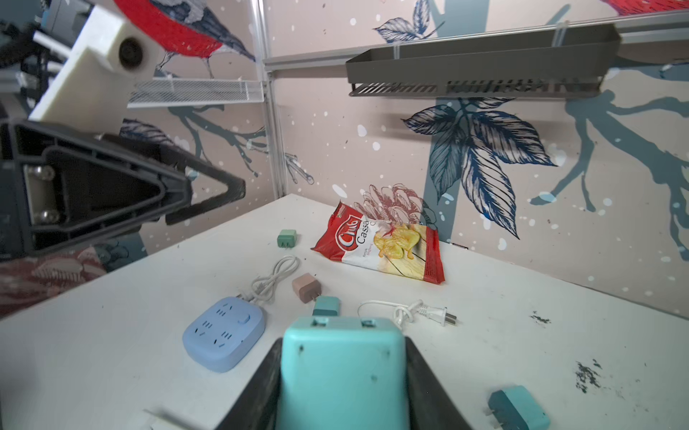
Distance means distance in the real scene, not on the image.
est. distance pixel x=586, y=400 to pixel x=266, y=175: 92 cm
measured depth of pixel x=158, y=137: 62 cm
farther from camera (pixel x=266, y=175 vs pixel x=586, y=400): pixel x=266, y=175
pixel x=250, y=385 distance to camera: 7 cm
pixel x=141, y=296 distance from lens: 47 cm
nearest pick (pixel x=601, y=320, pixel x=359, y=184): pixel x=601, y=320
